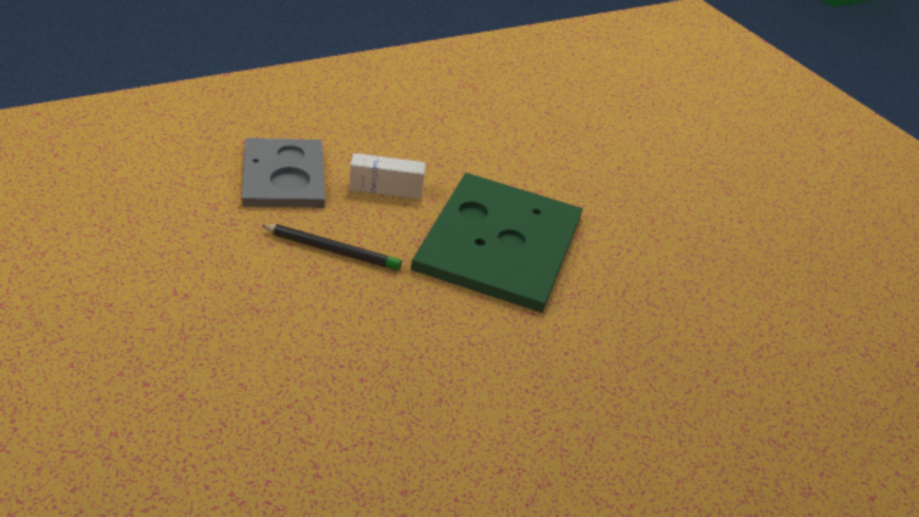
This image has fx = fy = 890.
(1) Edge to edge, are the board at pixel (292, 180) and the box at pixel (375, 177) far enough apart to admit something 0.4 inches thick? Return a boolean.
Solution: True
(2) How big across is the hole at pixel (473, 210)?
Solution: 0.9 inches
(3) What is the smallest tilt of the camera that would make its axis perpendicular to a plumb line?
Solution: 41 degrees
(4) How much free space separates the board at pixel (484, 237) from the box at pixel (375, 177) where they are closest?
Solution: 0.9 inches
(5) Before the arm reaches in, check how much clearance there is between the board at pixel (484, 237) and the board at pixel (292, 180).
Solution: 3.5 inches
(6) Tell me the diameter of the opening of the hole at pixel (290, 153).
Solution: 0.9 inches
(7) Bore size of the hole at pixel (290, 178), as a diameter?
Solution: 1.3 inches
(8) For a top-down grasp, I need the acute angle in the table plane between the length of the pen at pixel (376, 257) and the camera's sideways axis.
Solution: 16 degrees
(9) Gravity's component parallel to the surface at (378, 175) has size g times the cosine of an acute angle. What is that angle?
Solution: 2 degrees
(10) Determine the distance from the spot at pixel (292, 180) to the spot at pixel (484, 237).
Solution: 6.7 inches
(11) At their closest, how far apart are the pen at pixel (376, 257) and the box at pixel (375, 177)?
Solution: 2.8 inches
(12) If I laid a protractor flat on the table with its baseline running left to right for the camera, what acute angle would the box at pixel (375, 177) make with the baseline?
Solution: 2 degrees
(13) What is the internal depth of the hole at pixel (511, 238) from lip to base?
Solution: 0.2 inches
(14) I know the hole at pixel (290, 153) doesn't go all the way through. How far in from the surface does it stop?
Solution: 0.2 inches
